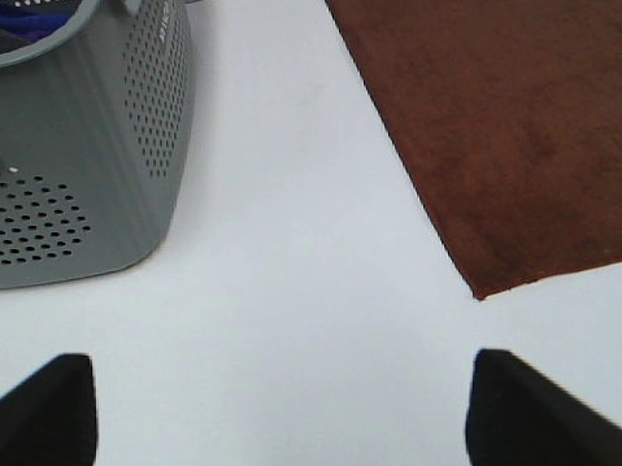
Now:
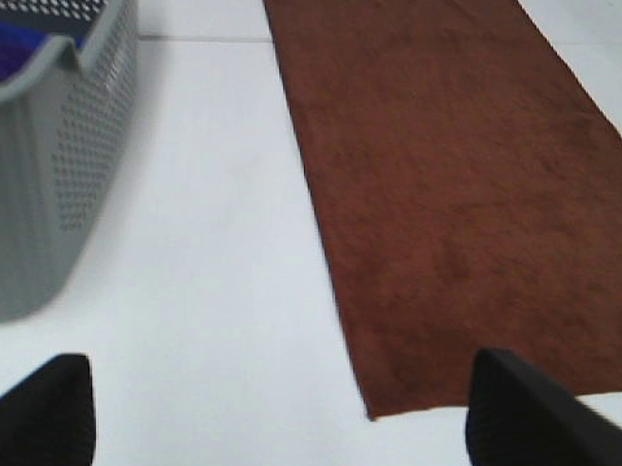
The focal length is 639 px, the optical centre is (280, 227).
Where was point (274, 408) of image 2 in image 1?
[379, 305]
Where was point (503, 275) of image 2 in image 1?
[593, 144]
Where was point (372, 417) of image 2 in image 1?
[479, 297]
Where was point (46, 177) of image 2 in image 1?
[124, 119]
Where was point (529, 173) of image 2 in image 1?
[604, 40]
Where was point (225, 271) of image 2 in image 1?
[308, 193]
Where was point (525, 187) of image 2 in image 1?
[602, 55]
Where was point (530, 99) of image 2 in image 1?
out of view
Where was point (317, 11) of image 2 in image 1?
out of view
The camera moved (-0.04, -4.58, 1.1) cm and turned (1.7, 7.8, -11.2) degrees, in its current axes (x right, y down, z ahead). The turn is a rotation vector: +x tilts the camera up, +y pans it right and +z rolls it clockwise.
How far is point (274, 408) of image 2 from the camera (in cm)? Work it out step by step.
In image 1: (379, 305)
Lens distortion: small
Without the rotation = (379, 305) rotated by (-1.7, -7.8, 11.2) degrees = (273, 333)
Shift in y = 333 - 408 = -75 px
Pixels from centre = 333 - 227 = 106 px
Depth = (focal length × move down - pixels from centre × move ahead) / shift = (639 × (-4.58) - 106 × 1.1) / (-75) = (-2926.62 - 116.6) / (-75) = -3043.22 / (-75) = 40.6 cm
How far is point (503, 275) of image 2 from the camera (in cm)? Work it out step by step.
In image 1: (593, 144)
Lens distortion: small
Without the rotation = (593, 144) rotated by (-1.7, -7.8, 11.2) degrees = (499, 218)
Shift in y = 218 - 275 = -57 px
Pixels from centre = 218 - 227 = -9 px
Depth = (focal length × move down - pixels from centre × move ahead) / shift = (639 × (-4.58) - (-9) × 1.1) / (-57) = (-2926.62 - (-9.9)) / (-57) = -2916.72 / (-57) = 51.2 cm
